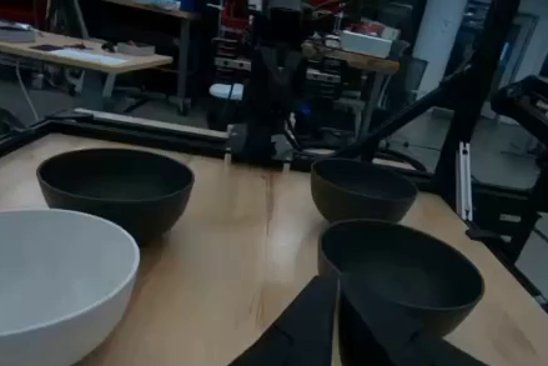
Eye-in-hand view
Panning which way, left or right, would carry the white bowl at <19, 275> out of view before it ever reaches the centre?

Right.

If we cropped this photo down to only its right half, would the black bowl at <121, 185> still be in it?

No.

